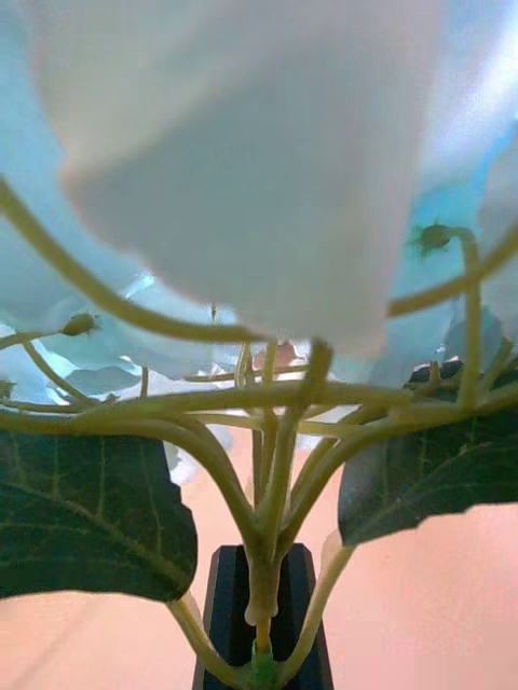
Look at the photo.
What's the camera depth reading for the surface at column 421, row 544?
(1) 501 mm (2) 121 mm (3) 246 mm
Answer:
(3) 246 mm
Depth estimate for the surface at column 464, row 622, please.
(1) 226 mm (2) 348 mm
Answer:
(1) 226 mm
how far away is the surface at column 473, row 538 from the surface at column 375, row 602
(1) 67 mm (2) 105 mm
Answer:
(1) 67 mm
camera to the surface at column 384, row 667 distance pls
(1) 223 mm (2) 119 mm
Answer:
(1) 223 mm
